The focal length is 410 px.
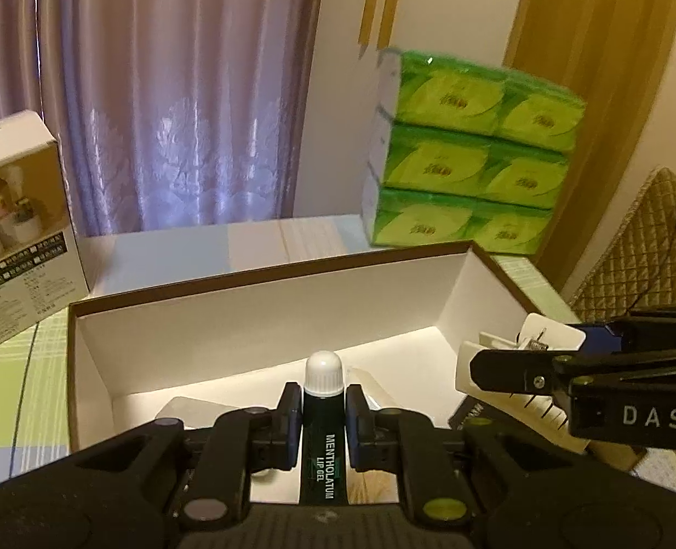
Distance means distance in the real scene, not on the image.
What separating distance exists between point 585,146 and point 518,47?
0.310m

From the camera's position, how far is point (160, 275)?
42.8 cm

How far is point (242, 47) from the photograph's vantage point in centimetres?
106.7

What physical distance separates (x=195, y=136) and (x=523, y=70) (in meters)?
1.024

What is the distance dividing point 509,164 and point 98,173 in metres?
1.193

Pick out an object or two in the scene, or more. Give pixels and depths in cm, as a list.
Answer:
- box [242,306]: 29.8 cm
- carton [4,229]: 26.6 cm
- lip gel [324,437]: 12.5 cm

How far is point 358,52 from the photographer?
0.876m

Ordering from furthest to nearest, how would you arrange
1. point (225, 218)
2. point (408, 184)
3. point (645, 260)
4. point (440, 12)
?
point (225, 218) → point (645, 260) → point (440, 12) → point (408, 184)

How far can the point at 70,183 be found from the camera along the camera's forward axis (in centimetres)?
107.0

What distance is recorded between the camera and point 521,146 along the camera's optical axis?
467mm

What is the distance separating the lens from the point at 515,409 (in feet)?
0.584

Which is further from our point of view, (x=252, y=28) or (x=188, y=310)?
(x=252, y=28)

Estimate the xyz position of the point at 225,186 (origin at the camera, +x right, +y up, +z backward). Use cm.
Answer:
(-38.7, 31.0, -136.4)

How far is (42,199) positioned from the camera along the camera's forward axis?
0.943ft

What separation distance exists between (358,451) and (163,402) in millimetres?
274

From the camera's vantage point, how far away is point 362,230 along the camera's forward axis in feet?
1.839

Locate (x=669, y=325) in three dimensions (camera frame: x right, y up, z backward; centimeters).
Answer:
(15.9, -2.2, -14.7)

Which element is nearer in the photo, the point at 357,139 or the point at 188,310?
the point at 188,310
